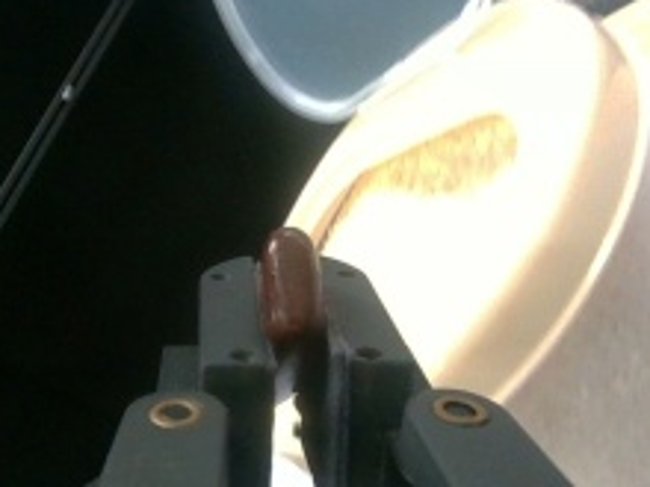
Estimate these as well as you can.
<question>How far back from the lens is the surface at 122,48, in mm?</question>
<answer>Around 1341 millimetres.</answer>
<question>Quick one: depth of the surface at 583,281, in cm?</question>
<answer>Around 18.1 centimetres.</answer>
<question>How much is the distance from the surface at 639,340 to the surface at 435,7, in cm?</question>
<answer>Around 14.0 centimetres.</answer>
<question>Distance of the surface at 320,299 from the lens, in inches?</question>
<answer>Around 3.6 inches.</answer>
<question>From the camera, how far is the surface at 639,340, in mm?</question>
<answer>Around 204 millimetres.</answer>
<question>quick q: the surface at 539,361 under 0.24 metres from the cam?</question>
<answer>Yes.</answer>
